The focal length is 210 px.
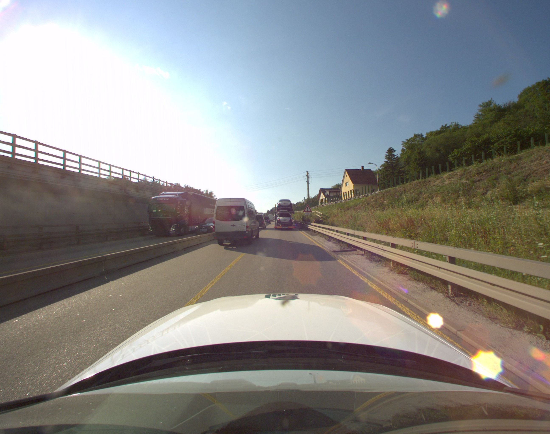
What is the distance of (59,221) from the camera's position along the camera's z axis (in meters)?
15.1

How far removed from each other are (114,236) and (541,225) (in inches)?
985

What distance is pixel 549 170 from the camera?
9781 millimetres

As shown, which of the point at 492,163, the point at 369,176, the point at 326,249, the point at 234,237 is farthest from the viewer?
the point at 369,176

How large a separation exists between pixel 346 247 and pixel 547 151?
12.6 meters

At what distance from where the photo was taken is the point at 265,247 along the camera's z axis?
10584mm

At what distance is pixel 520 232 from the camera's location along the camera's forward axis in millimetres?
5521

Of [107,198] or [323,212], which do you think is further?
[323,212]

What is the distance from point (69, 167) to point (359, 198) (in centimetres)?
3035

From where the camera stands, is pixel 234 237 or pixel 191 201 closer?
pixel 234 237

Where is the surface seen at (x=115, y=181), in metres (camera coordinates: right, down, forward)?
(-15.11, -3.17, 19.00)

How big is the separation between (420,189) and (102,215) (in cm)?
2864

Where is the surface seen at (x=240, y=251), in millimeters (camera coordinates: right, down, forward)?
(-1729, 1616, 9356)

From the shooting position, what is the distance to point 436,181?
17056 mm

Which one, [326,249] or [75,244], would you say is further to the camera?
[75,244]

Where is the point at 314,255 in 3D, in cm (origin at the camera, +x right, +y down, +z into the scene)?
(143, 156, 820)

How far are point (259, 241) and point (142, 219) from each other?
18586 millimetres

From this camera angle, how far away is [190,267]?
6.40 metres

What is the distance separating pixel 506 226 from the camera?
6.04 m

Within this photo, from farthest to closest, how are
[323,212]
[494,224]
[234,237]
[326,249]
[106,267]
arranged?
[323,212], [234,237], [326,249], [494,224], [106,267]

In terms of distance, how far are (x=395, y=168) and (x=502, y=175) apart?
147 feet

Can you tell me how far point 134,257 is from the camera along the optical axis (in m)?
7.06

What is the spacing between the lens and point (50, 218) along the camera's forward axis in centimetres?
1456
